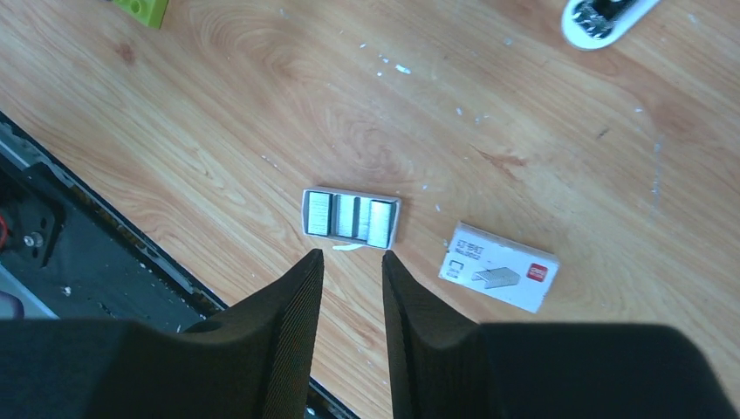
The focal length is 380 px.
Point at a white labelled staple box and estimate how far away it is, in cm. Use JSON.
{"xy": [498, 266], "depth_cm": 19.6}
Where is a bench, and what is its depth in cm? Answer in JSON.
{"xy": [541, 131], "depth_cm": 19.0}
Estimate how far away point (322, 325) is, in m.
0.262
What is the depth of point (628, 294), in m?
0.195
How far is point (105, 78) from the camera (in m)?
0.272
